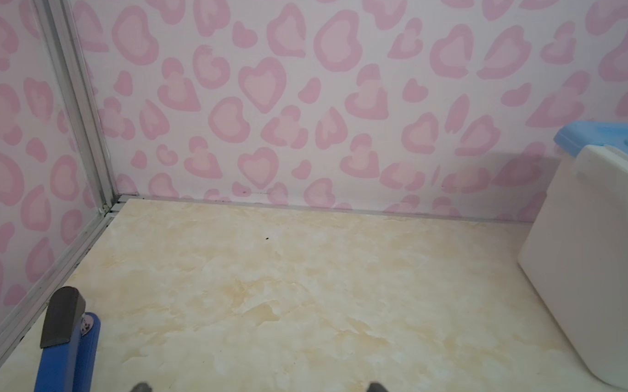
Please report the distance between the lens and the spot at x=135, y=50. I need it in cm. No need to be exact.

45 cm

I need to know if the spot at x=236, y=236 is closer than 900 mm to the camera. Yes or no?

yes

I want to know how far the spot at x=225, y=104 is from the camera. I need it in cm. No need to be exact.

50 cm

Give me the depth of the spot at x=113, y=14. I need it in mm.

424 mm

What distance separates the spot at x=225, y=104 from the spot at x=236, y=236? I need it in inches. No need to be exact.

8 in

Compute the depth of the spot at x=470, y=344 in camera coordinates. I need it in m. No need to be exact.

0.37 m

